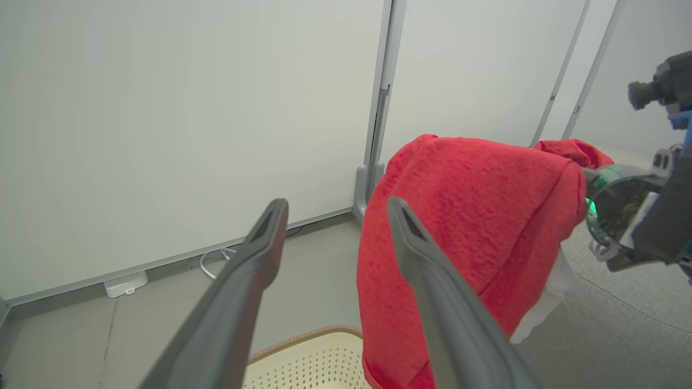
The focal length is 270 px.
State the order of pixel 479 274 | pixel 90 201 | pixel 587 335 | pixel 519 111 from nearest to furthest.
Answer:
pixel 479 274, pixel 587 335, pixel 90 201, pixel 519 111

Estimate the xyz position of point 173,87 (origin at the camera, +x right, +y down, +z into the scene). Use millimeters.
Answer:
(-353, -202, 529)

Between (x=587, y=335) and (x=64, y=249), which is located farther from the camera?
(x=64, y=249)

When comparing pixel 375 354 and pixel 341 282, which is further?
pixel 341 282

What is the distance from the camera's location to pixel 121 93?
488mm

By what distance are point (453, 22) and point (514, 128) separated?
27.85 inches

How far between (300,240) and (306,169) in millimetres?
259

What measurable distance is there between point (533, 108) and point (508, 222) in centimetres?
142.7

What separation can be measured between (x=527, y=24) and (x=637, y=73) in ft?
1.769

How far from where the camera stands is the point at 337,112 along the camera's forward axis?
761mm

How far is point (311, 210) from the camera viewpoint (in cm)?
86.8

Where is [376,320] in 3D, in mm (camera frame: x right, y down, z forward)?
(27, 119, 233)

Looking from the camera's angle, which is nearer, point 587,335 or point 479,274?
point 479,274

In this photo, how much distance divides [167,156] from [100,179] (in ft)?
0.439

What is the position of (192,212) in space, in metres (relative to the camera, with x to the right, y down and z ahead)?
(-0.387, 0.065, 0.659)

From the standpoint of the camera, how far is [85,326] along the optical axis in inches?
22.32

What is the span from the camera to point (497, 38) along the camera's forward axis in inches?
37.16

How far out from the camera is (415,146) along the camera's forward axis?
0.242 meters

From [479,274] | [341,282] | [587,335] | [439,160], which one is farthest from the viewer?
[341,282]

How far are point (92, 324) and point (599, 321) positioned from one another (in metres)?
0.958

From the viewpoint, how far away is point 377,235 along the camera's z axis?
0.245 meters

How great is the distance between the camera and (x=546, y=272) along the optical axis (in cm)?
17.4

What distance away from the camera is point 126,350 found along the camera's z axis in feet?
1.752
